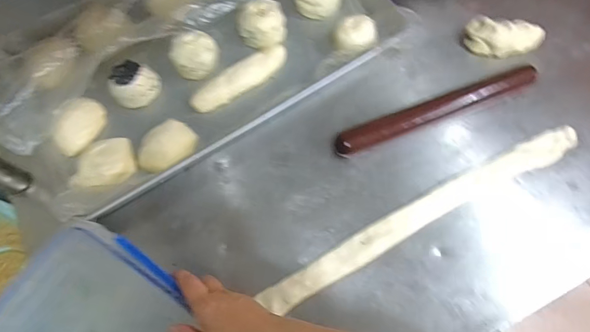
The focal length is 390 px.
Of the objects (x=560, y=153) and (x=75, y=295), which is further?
(x=560, y=153)

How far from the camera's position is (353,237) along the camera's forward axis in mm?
543

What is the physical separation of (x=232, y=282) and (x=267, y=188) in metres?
0.14

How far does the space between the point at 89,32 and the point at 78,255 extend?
0.39 meters

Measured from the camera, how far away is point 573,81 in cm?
64.4

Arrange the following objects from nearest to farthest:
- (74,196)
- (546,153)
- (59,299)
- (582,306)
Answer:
(59,299) < (74,196) < (546,153) < (582,306)

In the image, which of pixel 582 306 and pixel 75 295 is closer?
pixel 75 295

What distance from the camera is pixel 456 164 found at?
1.907 ft

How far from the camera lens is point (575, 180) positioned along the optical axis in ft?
1.93

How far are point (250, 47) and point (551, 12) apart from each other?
20.70 inches

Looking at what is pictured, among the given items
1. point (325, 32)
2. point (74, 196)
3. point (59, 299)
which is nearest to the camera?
point (59, 299)

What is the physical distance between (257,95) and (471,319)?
0.45 metres

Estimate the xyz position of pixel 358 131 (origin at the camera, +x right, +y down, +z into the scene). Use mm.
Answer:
(93, -52, 590)

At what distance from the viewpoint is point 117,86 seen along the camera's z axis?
2.030 ft

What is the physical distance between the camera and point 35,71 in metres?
0.60

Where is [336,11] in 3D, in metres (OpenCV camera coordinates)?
(0.071, -0.274, 0.703)

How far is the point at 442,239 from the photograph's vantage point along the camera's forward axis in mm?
546

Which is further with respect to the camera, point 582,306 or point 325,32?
point 582,306

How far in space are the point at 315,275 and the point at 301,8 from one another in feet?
1.48

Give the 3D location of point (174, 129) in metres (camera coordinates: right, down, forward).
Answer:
(-0.187, -0.056, 0.595)

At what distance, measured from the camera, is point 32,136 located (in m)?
0.57

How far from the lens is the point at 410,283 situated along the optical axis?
0.53 m

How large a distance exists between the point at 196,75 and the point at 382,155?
329mm
